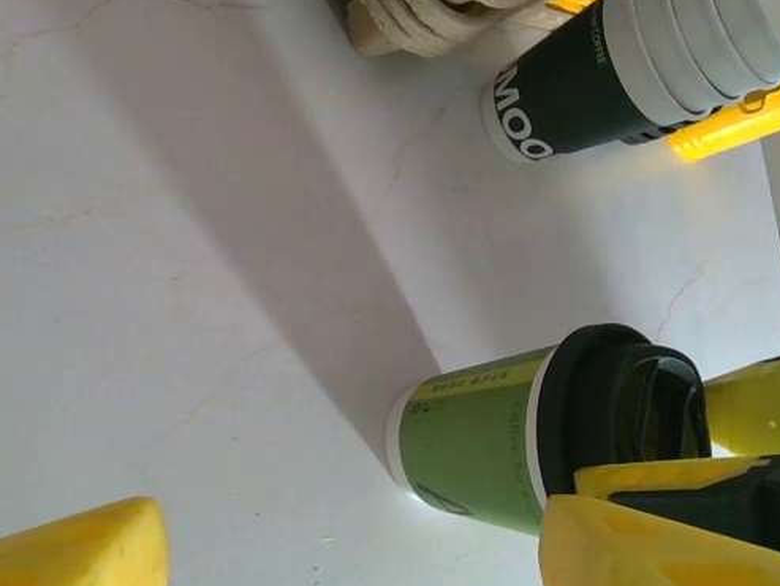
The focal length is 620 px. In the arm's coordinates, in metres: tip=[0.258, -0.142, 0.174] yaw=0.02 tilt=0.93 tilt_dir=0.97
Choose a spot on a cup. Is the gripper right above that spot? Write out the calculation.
Cup: pixel (484, 442)
Spot straight below the gripper: (75, 495)
Gap right in the image ≈ 0.131 m
Gap up in the image ≈ 0.016 m
Image right, in the arm's axes = (cos(yaw), sin(yaw)) = (cos(0.02), sin(0.02)) = (1.000, 0.020)
Image up, in the arm's axes = (-sin(yaw), cos(yaw)) = (-0.020, 1.000)
Move = gap right × image right + gap up × image up = 0.131 × (1.000, 0.020) + 0.016 × (-0.020, 1.000) = (0.131, 0.019) m
New position = tip + move = (0.258, -0.142) + (0.131, 0.019) = (0.389, -0.123) m
Distance to move = √(0.131² + 0.019²) = 0.132 m
Lined up (within 0.02 m)? 0.132 ≥ 0.02, so no
